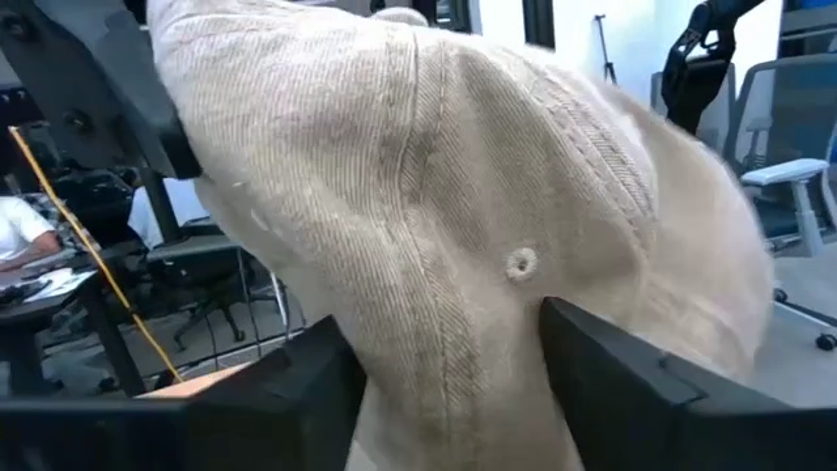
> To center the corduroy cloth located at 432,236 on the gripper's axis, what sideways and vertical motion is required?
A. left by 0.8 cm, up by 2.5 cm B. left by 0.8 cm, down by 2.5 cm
A
